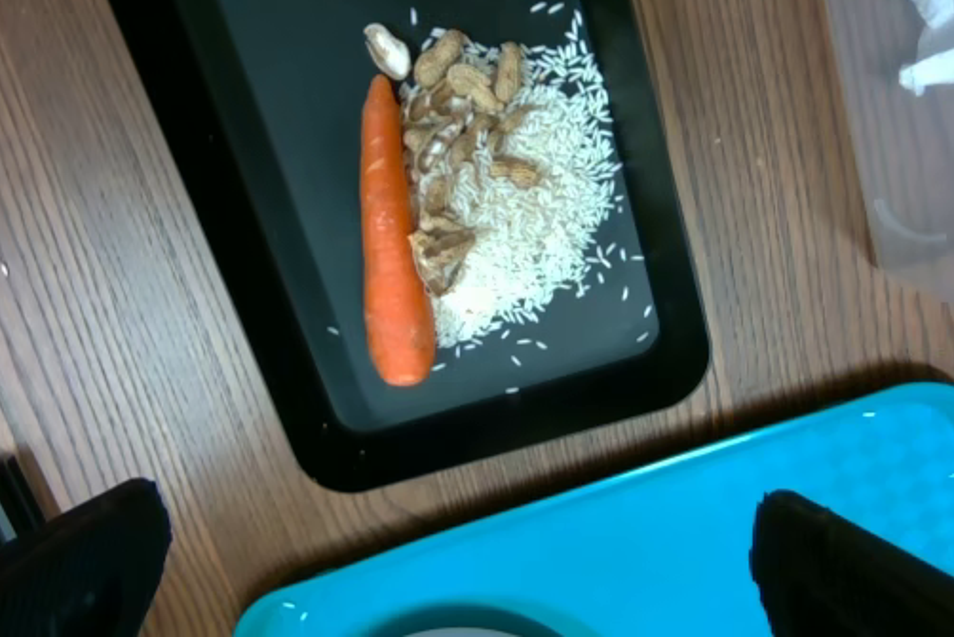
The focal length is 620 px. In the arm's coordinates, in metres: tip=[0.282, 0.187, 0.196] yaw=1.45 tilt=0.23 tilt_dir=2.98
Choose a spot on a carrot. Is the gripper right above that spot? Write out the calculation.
Carrot: at (398, 314)
Going straight down, the gripper lands at: (457, 282)
Gap right in the image ≈ -0.025 m
Gap up in the image ≈ -0.014 m
Image right, in the arm's axes = (cos(yaw), sin(yaw)) = (cos(1.45), sin(1.45)) = (0.121, 0.993)
Image up, in the arm's axes = (-sin(yaw), cos(yaw)) = (-0.993, 0.121)
Move = gap right × image right + gap up × image up = -0.025 × (0.121, 0.993) + (-0.014) × (-0.993, 0.121) = (0.011, -0.027) m
Target = tip + move = (0.282, 0.187) + (0.011, -0.027) = (0.293, 0.160) m
Length of the move = √(0.011² + (-0.027)²) = 0.029 m
Lined up (within 0.02 m)? 0.029 ≥ 0.02, so no
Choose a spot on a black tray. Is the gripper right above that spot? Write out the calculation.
Black tray: at (242, 21)
Going straight down, the gripper lands at: (457, 282)
Gap right in the image ≈ -0.095 m
Gap up in the image ≈ 0.109 m
Image right, in the arm's axes = (cos(yaw), sin(yaw)) = (cos(1.45), sin(1.45)) = (0.121, 0.993)
Image up, in the arm's axes = (-sin(yaw), cos(yaw)) = (-0.993, 0.121)
Move = gap right × image right + gap up × image up = -0.095 × (0.121, 0.993) + 0.109 × (-0.993, 0.121) = (-0.120, -0.081) m
Target = tip + move = (0.282, 0.187) + (-0.120, -0.081) = (0.162, 0.106) m
Length of the move = √((-0.120)² + (-0.081)²) = 0.145 m
Lined up (within 0.02 m)? 0.145 ≥ 0.02, so no
